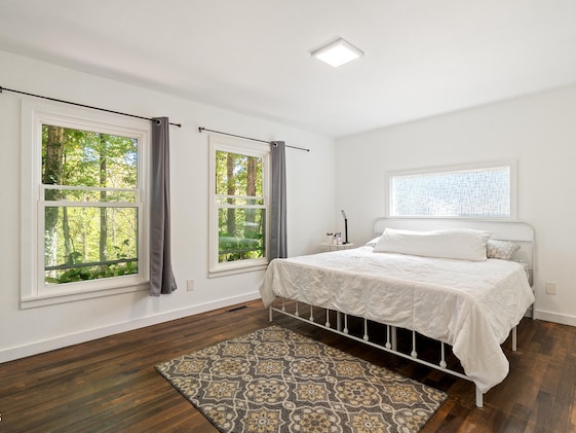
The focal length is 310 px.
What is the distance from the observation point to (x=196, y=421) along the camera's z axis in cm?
172

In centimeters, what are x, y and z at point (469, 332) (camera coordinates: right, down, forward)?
(105, 67, 175)

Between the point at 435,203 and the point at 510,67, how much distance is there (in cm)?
179

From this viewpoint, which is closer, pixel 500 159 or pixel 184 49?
pixel 184 49

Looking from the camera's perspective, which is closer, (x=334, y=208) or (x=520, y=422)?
(x=520, y=422)

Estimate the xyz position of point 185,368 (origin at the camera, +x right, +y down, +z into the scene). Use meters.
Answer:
(-0.75, 1.12, 2.29)

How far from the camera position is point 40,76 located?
2.63 m

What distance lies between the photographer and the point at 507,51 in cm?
239

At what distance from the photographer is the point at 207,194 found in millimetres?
3663

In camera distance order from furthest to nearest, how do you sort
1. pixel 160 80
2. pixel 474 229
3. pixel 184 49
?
pixel 474 229, pixel 160 80, pixel 184 49

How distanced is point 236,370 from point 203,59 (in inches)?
96.9

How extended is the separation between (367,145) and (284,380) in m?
3.69

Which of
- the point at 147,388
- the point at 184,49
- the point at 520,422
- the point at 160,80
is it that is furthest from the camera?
the point at 160,80

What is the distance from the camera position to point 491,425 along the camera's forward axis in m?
1.63

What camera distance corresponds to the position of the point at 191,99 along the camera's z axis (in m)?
3.49

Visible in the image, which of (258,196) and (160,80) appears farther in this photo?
(258,196)

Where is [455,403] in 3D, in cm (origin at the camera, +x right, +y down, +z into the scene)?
(100, 112, 182)

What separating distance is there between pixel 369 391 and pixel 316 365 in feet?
1.50

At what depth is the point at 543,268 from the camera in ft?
10.5

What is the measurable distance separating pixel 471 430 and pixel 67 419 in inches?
87.0

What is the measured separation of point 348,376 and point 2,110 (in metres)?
3.30

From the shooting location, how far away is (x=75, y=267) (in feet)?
9.53

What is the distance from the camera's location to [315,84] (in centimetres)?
308
